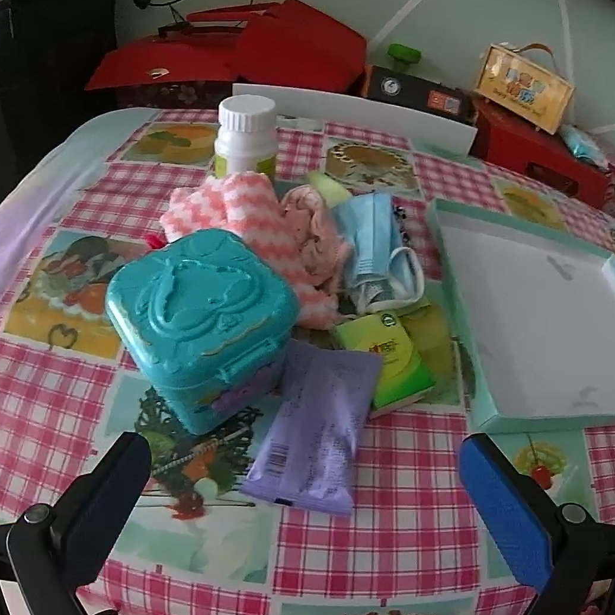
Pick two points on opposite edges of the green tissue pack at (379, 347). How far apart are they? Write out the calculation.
Actual size ≈ 6.5 cm
Opposite edges: (362, 315), (408, 402)
Size in the image = √((408 - 362)² + (402 - 315)²) = 98 px
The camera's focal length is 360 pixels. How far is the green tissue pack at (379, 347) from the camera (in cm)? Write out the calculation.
Depth = focal length × actual size / size in the image = 360 × 6.5 / 98 = 23.9 cm
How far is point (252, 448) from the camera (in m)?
0.210
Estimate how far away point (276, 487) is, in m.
0.188
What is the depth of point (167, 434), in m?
0.208
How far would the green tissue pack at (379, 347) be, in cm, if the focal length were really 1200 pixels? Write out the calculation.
Depth = focal length × actual size / size in the image = 1200 × 6.5 / 98 = 79.6 cm
